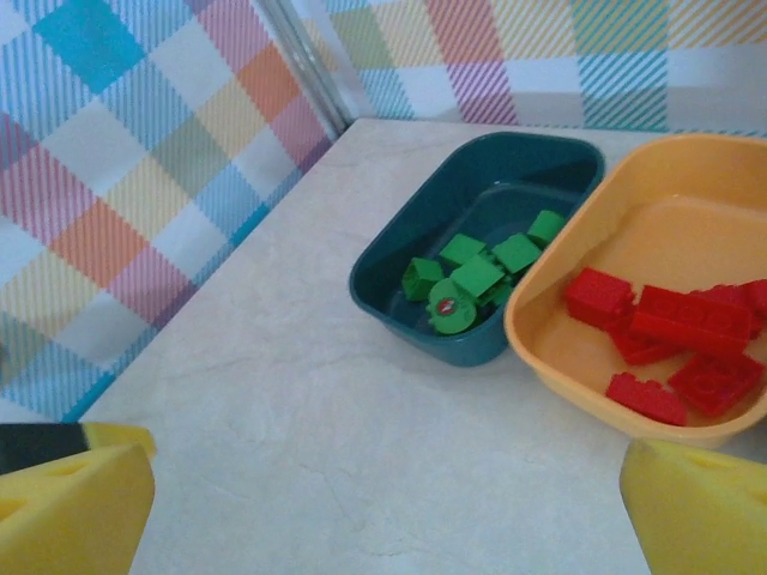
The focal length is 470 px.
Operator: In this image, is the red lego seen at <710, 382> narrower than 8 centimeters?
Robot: yes
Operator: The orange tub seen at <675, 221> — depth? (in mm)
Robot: 403 millimeters
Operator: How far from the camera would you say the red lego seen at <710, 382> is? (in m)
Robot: 0.299 meters
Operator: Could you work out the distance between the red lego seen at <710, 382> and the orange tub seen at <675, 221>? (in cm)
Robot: 16.4 centimeters
